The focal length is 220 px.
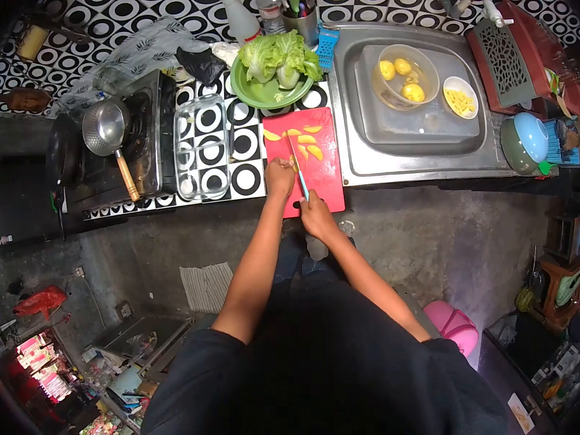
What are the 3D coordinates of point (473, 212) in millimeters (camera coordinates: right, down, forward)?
(1363, -28, 1241)

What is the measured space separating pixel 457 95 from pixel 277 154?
20.90 inches

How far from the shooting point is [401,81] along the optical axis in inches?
17.24

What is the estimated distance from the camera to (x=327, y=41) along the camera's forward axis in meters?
0.471

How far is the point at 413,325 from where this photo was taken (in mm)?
311

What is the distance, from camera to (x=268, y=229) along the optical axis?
0.427 metres

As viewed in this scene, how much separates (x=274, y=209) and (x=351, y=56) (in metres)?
0.512

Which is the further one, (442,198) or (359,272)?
(442,198)

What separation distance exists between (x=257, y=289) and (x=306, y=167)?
1.106 feet

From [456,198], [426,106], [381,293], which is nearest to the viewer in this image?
[381,293]

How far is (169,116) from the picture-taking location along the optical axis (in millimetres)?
569

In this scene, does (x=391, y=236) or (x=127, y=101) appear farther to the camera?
(x=391, y=236)

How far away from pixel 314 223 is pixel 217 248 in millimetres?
1283

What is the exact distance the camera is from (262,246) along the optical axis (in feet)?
1.334

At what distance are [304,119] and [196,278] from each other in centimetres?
148.7

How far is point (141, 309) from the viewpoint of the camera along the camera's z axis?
1.739 meters

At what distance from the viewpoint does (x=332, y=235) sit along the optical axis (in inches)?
17.51

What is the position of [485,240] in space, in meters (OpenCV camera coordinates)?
(1.548, 0.201, 1.261)

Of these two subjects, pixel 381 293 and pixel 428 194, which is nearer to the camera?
pixel 381 293

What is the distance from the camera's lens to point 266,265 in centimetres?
39.5

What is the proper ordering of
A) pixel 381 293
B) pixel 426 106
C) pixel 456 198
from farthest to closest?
pixel 456 198 → pixel 426 106 → pixel 381 293

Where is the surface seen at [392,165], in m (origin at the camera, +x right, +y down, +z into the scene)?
(0.265, -0.133, 0.526)

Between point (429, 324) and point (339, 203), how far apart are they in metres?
0.869
